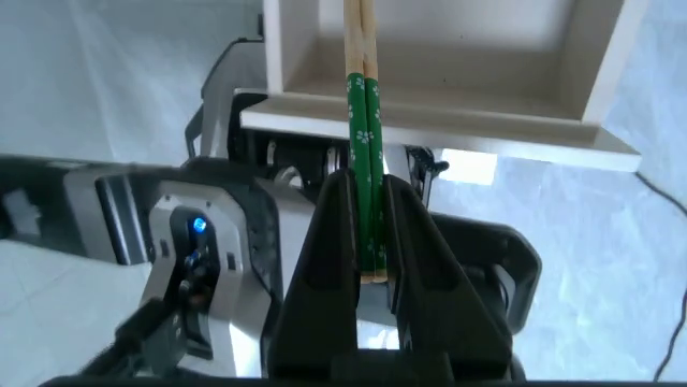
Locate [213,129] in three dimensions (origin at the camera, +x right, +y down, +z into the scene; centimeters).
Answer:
(-28.1, -13.7, 75.5)

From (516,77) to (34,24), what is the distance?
1.179 metres

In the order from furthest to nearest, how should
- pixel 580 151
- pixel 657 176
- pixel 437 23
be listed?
pixel 657 176 → pixel 437 23 → pixel 580 151

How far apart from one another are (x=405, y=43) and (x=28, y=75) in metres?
1.055

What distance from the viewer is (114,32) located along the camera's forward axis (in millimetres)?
992

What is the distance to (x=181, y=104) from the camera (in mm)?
1046

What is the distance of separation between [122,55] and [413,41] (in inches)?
37.10

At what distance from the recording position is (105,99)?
1.119 meters

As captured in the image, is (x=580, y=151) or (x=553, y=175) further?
(x=553, y=175)

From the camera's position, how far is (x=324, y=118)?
36.5 centimetres

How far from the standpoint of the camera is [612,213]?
0.798 metres

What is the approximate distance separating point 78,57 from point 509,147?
1.256 meters

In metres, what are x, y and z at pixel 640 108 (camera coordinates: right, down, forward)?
(0.589, -0.168, 0.690)

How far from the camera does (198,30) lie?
3.015 ft

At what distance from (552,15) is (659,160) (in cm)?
52.0

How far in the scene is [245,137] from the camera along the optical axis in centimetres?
73.5

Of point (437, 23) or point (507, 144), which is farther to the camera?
point (437, 23)

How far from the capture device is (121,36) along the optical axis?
99.1 cm

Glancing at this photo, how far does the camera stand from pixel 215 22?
89.3cm

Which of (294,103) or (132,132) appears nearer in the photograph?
(294,103)

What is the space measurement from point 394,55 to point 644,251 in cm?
78.1

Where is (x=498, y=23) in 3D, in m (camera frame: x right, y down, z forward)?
(0.197, -0.215, 0.443)

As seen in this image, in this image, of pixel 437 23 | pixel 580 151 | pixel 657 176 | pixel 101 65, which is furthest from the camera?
pixel 101 65
